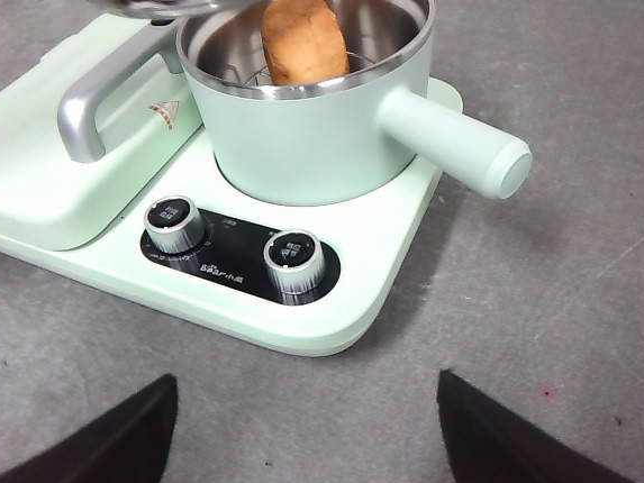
* **gripper-frame offset to the orange-brown potato @ (x=304, y=42):** 0.00m to the left; 0.09m up; 0.24m forward.
* **the steamer @ (x=313, y=125) separation from fingertips:** 0.19m.
